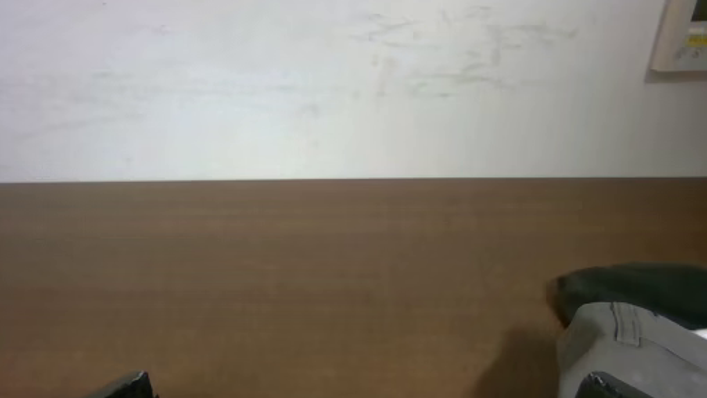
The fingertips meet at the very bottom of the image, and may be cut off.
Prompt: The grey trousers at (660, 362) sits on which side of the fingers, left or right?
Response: right

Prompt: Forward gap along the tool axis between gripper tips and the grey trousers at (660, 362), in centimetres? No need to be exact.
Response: approx. 10 centimetres

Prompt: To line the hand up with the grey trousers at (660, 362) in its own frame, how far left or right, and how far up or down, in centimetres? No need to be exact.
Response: right: 15 centimetres, then down: 8 centimetres

